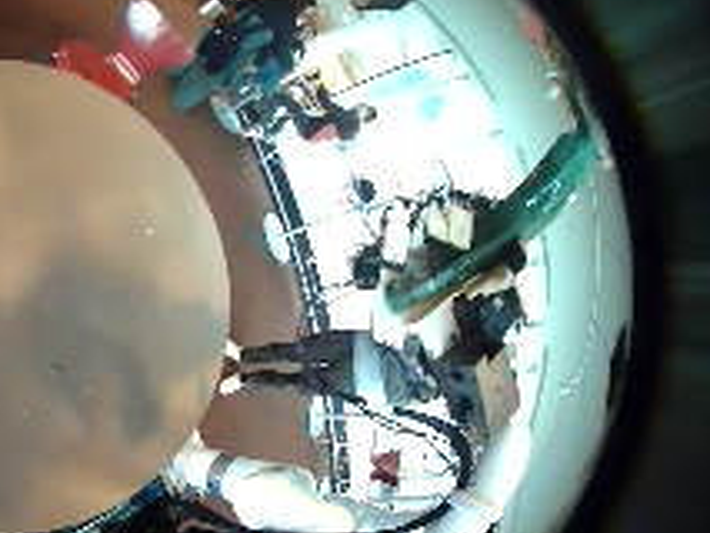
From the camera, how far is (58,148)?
0.612 ft

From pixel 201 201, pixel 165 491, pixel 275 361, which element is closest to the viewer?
pixel 165 491

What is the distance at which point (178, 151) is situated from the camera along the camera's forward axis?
1.54 m

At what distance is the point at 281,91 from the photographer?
8.068 ft

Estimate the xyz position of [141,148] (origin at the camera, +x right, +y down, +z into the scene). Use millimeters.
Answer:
(-426, -293, 389)

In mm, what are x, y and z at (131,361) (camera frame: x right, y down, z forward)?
(-334, 163, 270)

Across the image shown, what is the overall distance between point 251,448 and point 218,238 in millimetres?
1848

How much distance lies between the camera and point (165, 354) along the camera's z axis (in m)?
0.35

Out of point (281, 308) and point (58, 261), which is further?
point (281, 308)

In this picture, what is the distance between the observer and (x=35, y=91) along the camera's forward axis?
134 mm

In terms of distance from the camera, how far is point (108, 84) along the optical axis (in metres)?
0.59

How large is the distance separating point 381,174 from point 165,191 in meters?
3.60

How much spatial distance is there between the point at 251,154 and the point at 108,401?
3.47 meters

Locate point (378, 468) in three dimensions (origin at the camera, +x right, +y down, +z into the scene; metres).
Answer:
(0.630, 2.387, 2.858)

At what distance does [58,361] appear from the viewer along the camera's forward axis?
14.6cm

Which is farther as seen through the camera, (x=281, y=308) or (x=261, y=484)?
(x=281, y=308)

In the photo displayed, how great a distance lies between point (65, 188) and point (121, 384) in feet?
1.18

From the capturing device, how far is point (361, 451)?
10.049 feet

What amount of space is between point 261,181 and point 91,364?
3253 millimetres

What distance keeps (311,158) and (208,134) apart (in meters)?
1.28

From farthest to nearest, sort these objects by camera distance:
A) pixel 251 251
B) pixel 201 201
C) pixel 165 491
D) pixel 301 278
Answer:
pixel 301 278, pixel 251 251, pixel 201 201, pixel 165 491

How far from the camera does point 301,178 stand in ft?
10.24

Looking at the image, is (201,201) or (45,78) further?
(201,201)
